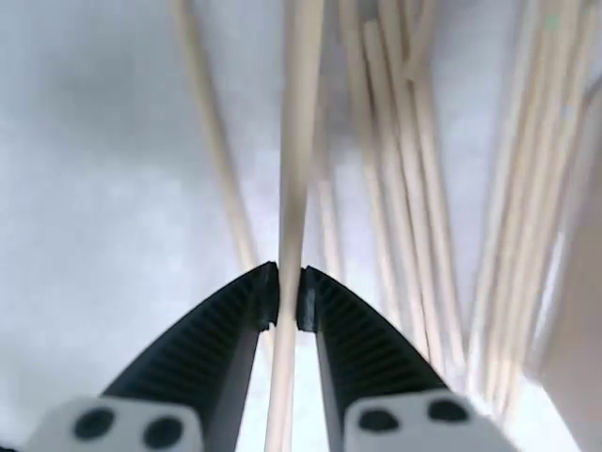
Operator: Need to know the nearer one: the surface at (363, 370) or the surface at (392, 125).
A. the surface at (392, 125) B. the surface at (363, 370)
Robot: B
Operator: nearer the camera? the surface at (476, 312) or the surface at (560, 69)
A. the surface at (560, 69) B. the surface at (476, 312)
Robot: A
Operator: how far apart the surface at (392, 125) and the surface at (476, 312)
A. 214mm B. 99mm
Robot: B
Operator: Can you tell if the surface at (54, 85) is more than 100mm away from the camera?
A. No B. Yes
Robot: B
